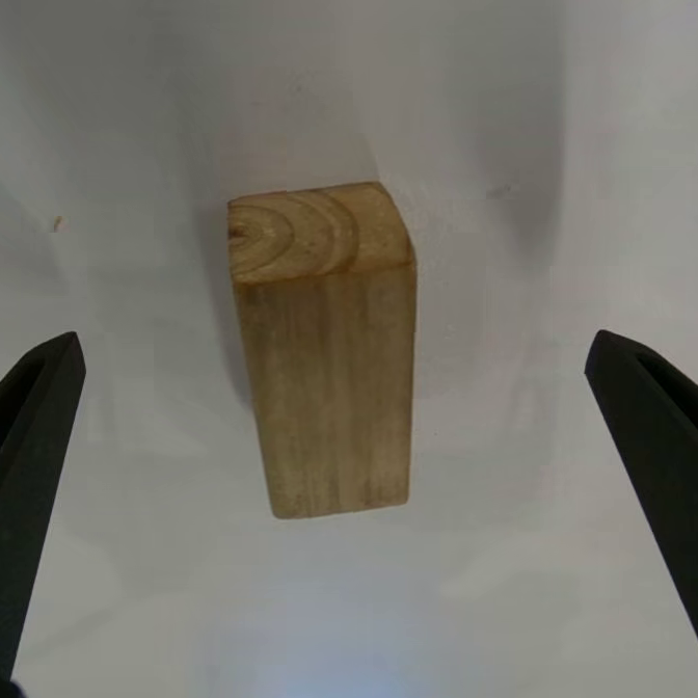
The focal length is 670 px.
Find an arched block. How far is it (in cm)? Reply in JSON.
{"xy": [328, 352], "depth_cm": 11.3}
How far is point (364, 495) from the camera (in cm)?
13.6
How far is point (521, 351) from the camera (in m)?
0.158
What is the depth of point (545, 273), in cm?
14.3
